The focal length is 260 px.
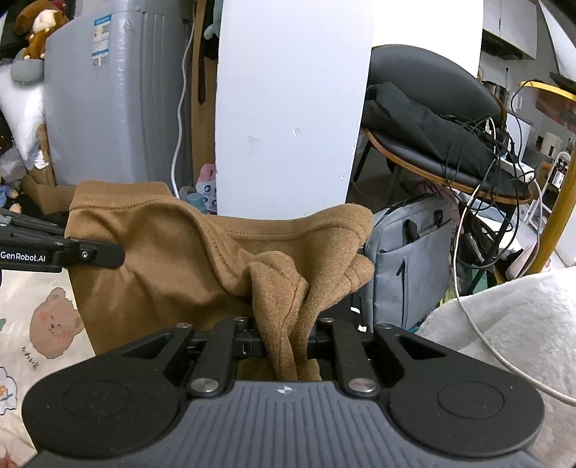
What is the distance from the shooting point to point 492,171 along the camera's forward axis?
438mm

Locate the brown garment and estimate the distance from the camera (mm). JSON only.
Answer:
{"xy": [173, 259], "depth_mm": 191}

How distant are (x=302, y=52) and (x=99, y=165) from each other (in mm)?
647

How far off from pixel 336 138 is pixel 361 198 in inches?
17.58

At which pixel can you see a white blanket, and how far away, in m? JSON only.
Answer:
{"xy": [504, 324], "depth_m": 0.145}

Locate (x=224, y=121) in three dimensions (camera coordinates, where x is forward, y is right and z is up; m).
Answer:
(0.408, -0.101, 0.206)

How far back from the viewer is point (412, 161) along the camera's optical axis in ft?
1.53

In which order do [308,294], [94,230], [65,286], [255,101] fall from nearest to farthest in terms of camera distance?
[308,294], [94,230], [255,101], [65,286]

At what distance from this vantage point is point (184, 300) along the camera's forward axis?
7.00 inches

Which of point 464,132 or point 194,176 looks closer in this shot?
point 464,132

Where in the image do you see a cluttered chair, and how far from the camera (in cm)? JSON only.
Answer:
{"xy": [432, 144], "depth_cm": 45.4}

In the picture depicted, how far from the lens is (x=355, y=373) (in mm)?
60

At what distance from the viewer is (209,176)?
32.30 inches

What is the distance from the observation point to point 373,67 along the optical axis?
2.121 feet

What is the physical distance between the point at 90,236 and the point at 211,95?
2.163 feet

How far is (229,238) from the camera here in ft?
0.57

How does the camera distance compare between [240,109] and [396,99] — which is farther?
[396,99]

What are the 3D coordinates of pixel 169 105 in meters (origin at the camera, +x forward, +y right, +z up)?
(0.689, -0.356, 0.430)

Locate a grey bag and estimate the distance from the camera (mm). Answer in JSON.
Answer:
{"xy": [407, 266], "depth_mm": 524}

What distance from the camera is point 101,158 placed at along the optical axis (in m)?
0.61

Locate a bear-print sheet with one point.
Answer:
(40,324)

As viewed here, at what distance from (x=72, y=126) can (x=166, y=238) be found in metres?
0.77
